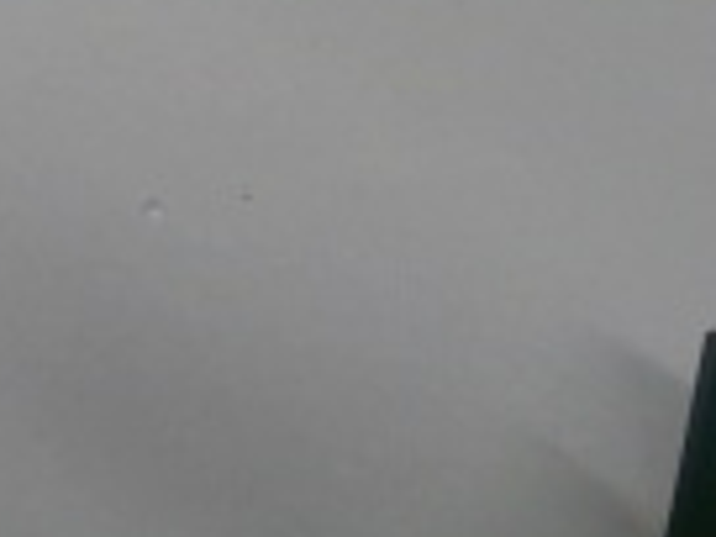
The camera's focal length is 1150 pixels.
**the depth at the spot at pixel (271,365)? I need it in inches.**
4.4

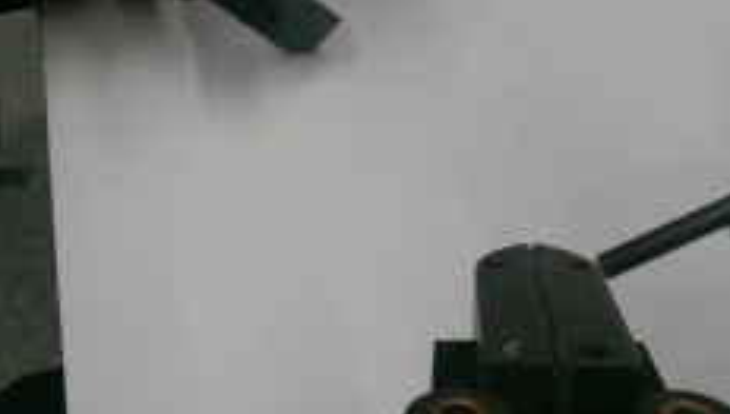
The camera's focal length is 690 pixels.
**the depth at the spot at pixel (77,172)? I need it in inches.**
9.8

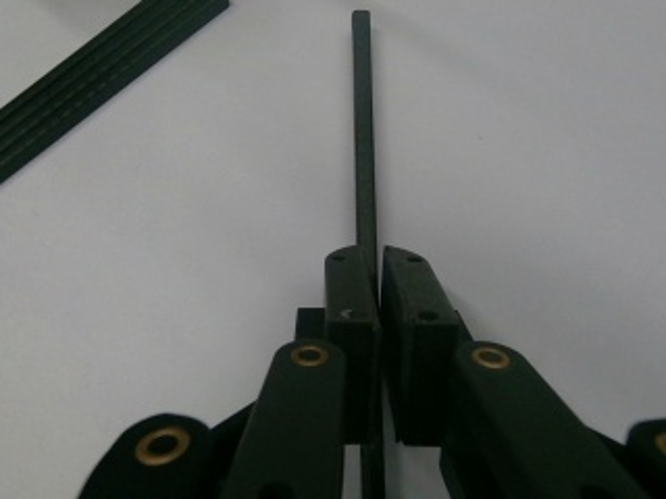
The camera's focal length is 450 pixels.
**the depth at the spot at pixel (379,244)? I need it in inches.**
4.8

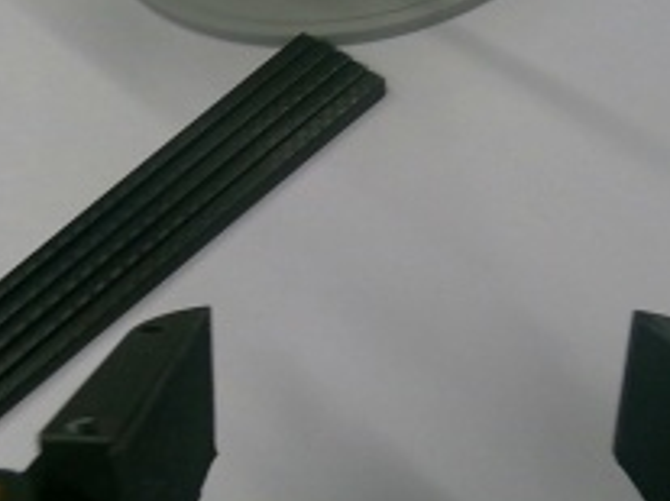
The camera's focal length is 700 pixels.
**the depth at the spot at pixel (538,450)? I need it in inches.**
5.5

